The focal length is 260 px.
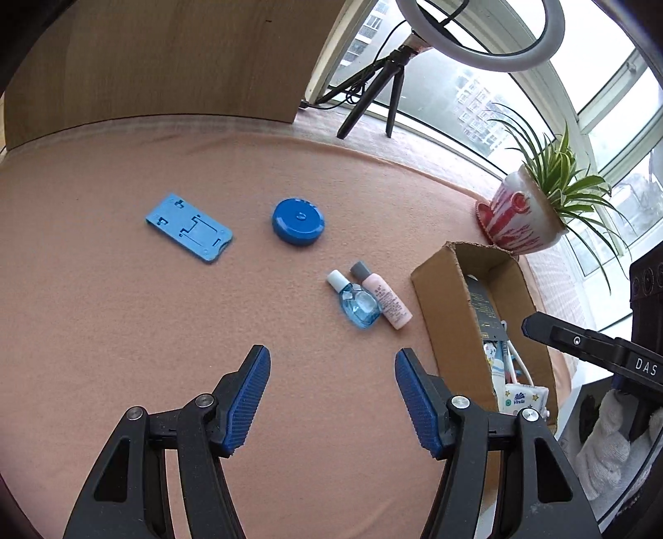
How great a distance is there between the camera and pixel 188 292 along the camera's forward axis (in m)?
0.171

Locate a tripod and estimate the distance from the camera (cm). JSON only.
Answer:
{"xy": [373, 95], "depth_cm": 31.7}

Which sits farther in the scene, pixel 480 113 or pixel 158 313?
pixel 480 113

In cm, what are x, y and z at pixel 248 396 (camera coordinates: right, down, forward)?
(-3.2, 4.3, 8.7)

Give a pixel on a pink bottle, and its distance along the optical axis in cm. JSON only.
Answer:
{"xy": [383, 297], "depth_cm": 22.4}

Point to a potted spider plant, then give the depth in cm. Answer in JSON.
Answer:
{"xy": [526, 216], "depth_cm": 32.7}

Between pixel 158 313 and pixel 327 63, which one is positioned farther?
pixel 327 63

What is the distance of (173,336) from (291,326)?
91mm

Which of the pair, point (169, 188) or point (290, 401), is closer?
point (290, 401)

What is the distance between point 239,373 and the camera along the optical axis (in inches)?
3.72

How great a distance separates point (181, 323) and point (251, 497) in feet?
0.441

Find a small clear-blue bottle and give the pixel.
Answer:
(356, 305)

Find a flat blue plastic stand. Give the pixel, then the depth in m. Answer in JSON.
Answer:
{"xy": [189, 227], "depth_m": 0.186}

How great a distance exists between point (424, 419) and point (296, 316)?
5.54 inches

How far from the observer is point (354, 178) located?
12.39 inches

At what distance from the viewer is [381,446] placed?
0.177 metres

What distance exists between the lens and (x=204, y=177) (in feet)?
0.722

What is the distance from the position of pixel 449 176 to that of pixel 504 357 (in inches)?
15.92

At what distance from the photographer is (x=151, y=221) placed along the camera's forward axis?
0.171 metres

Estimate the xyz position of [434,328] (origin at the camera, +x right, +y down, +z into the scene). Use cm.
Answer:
(10.1, 4.5, 24.0)

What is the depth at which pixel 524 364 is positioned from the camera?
0.894ft

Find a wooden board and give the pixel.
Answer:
(166,62)

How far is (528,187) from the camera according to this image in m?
0.314
